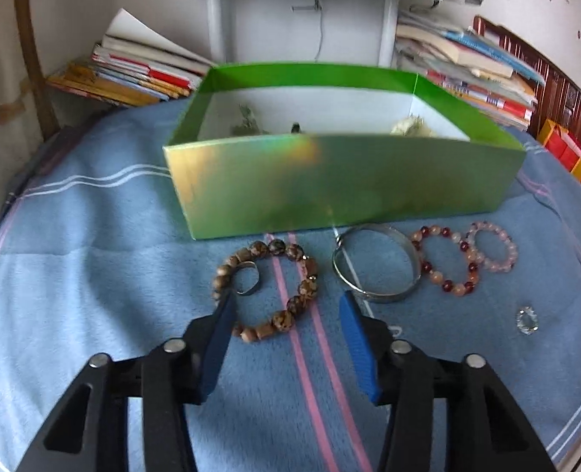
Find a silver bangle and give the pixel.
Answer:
(389,298)

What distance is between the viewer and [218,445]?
0.297 feet

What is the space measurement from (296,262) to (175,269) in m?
0.08

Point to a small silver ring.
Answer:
(250, 283)

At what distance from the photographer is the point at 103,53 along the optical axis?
0.24 meters

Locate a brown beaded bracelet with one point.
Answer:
(308, 287)

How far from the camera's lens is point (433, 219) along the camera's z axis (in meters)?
0.19

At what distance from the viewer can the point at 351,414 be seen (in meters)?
0.10

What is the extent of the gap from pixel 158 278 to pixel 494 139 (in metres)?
0.31

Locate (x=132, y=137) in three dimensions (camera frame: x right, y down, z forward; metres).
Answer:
(-0.203, -0.126, 0.278)

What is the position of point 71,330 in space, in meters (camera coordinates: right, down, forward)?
(-0.142, 0.063, 0.118)

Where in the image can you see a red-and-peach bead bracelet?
[449,286]

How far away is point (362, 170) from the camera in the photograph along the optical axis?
0.15m

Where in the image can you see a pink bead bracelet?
(496, 264)

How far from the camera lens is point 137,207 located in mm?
194

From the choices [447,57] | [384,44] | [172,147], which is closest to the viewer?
[172,147]

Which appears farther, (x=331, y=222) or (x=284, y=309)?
(x=331, y=222)

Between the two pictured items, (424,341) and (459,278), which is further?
(459,278)

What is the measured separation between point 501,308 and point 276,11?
594mm

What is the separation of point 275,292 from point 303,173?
0.07 metres

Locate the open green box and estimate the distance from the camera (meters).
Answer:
(342, 180), 0.152 meters

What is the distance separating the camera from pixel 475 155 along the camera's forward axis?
0.15 metres

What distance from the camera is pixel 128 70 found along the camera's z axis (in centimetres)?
29.4
